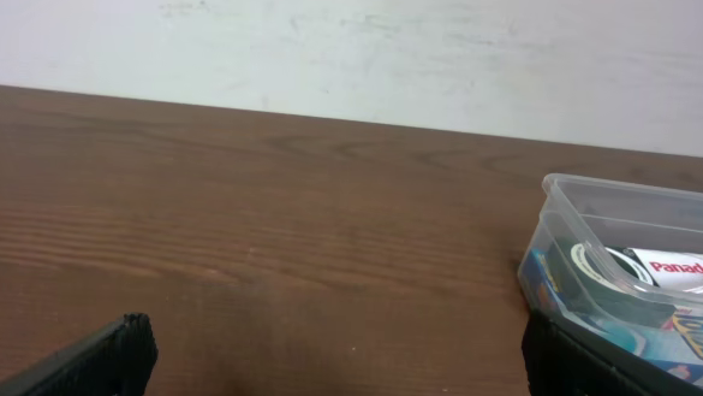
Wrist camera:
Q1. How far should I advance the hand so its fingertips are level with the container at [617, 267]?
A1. 0.123m from the fingertips.

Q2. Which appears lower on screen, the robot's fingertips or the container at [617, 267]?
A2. In the photo, the robot's fingertips appear lower than the container at [617, 267].

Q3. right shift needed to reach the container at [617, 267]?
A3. yes

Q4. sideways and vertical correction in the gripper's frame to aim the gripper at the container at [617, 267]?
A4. The gripper should go 0.177m to the right and 0.074m down.

